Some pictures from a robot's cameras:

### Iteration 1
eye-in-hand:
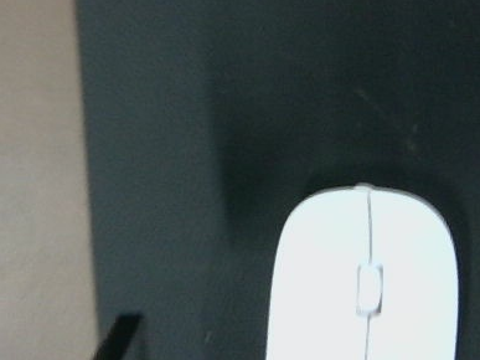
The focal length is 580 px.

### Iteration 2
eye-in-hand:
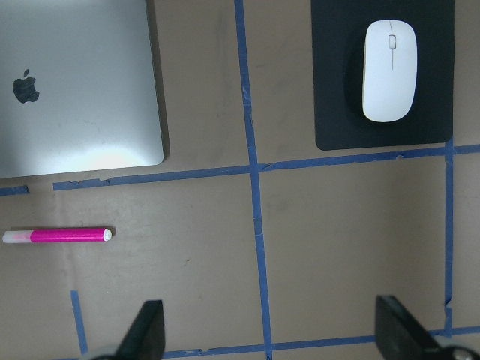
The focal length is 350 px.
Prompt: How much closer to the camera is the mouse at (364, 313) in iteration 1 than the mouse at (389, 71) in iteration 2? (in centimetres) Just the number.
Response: 22.0

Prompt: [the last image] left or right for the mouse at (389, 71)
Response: right

